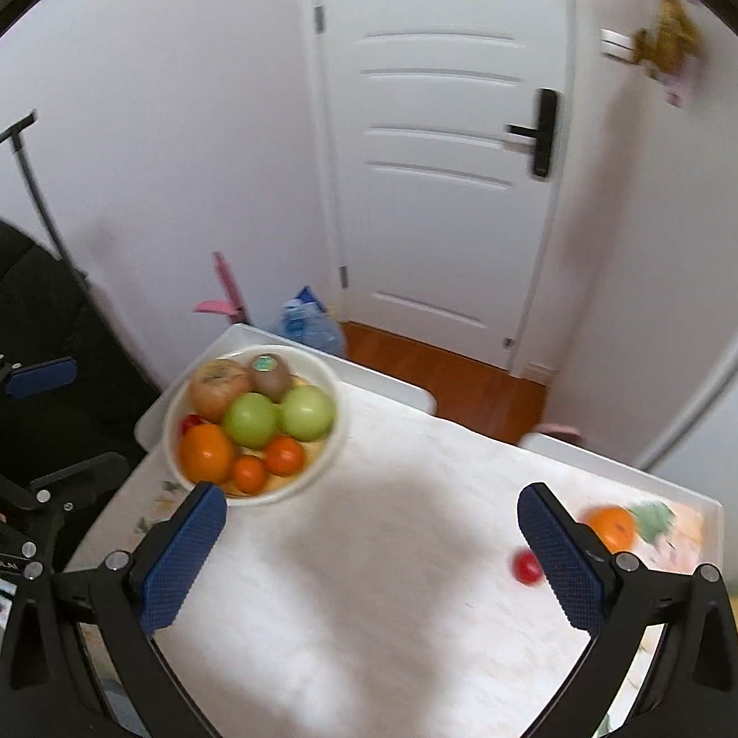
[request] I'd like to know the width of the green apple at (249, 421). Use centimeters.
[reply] I'd say 5.0 cm.
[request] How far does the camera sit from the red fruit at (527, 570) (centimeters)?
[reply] Looks like 24.0 cm.
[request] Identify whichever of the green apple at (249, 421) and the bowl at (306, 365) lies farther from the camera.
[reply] The bowl, by depth.
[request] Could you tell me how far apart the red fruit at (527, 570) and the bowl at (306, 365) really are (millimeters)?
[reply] Straight line: 311 mm.
